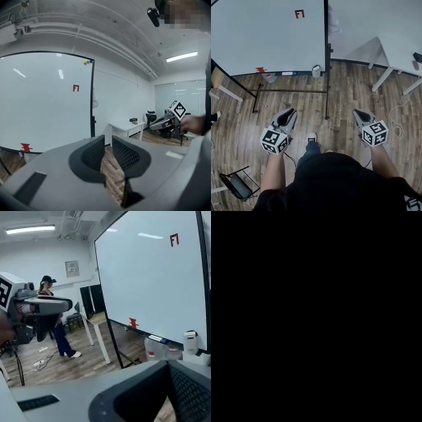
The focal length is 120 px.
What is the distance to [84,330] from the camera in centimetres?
394.2

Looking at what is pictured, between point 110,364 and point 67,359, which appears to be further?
point 67,359

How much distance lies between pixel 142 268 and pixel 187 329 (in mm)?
463

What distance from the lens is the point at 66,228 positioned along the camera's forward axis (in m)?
3.785

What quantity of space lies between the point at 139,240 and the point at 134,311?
1.697ft

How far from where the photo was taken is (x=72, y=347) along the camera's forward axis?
3101mm

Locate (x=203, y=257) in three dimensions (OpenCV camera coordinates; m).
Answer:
(0.364, -0.240, 0.346)

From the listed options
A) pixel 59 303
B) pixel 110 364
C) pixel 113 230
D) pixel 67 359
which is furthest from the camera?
pixel 67 359

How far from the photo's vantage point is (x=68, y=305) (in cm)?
30.2

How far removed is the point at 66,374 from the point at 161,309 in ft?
6.662

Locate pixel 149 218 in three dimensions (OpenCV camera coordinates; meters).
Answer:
(0.193, -0.552, 0.544)

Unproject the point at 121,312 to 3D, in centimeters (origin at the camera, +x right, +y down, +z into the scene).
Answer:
(14.0, -3.7, 117.4)

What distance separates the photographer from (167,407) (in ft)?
3.266

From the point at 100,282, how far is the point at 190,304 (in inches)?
44.00

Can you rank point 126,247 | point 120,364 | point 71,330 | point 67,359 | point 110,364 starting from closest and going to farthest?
point 126,247 → point 120,364 → point 110,364 → point 67,359 → point 71,330

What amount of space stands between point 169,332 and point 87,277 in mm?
4608

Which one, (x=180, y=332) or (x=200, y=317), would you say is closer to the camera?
(x=200, y=317)

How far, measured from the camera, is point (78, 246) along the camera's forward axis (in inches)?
180.79

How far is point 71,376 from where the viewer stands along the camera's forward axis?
2.074m

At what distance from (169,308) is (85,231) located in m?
4.829

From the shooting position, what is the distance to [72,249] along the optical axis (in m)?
4.562

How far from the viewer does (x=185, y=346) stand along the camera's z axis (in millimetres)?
500

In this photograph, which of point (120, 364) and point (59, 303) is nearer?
point (59, 303)
